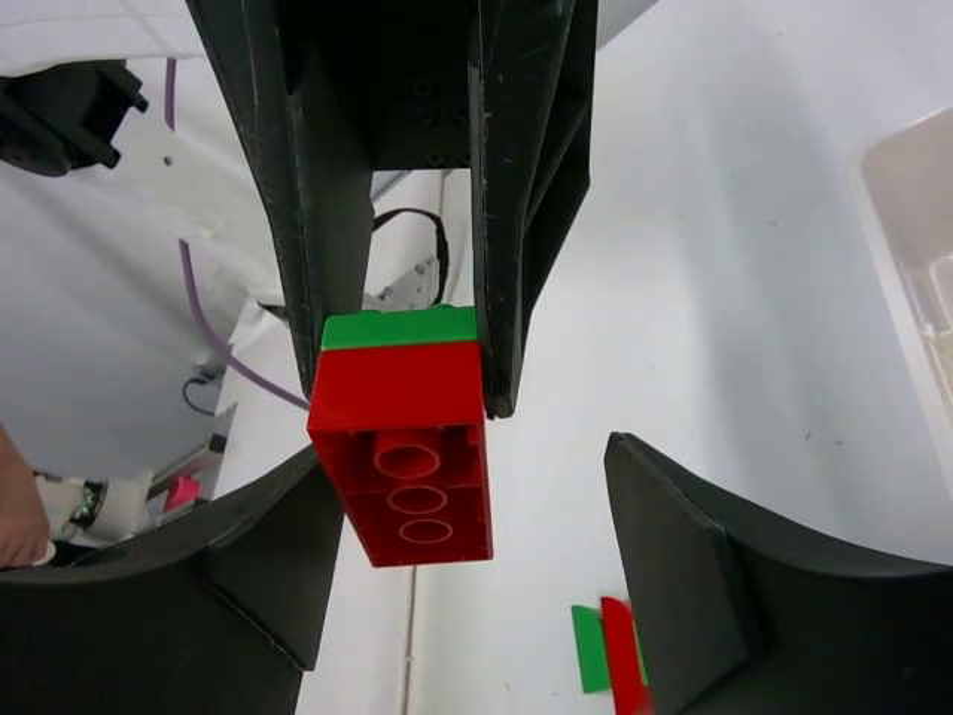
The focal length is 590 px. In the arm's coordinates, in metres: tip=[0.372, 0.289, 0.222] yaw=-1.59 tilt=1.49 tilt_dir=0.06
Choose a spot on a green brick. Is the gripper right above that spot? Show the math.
Green brick: pixel (441, 323)
Going straight down, the gripper lands at: (802, 598)
Error right in the picture ≈ 0.024 m (as if seen from straight overhead; perspective puts the point's pixel left of the landing spot)
Error up in the picture ≈ 0.007 m
Picture right, in the arm's axes = (cos(yaw), sin(yaw)) = (cos(-1.59), sin(-1.59)) = (-0.019, -1.000)
Picture up, in the arm's axes = (-sin(yaw), cos(yaw)) = (1.000, -0.019)
Move = error right × picture right + error up × picture up = 0.024 × (-0.019, -1.000) + 0.007 × (1.000, -0.019) = (0.007, -0.024) m
New position = tip + move = (0.372, 0.289) + (0.007, -0.024) = (0.379, 0.265) m
Length of the move = √(0.007² + (-0.024)²) = 0.025 m
Lined up (within 0.02 m)? 0.025 ≥ 0.02, so no
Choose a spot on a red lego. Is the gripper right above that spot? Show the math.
Red lego: pixel (395, 420)
Going straight down, the gripper lands at: (802, 598)
Error right in the picture ≈ 0.021 m (as if seen from straight overhead; perspective puts the point's pixel left of the landing spot)
Error up in the picture ≈ -0.017 m (as if seen from straight overhead; perspective puts the point's pixel above the landing spot)
Picture right, in the arm's axes = (cos(yaw), sin(yaw)) = (cos(-1.59), sin(-1.59)) = (-0.019, -1.000)
Picture up, in the arm's axes = (-sin(yaw), cos(yaw)) = (1.000, -0.019)
Move = error right × picture right + error up × picture up = 0.021 × (-0.019, -1.000) + (-0.017) × (1.000, -0.019) = (-0.017, -0.021) m
New position = tip + move = (0.372, 0.289) + (-0.017, -0.021) = (0.355, 0.268) m
Length of the move = √((-0.017)² + (-0.021)²) = 0.027 m
Lined up (within 0.02 m)? 0.027 ≥ 0.02, so no
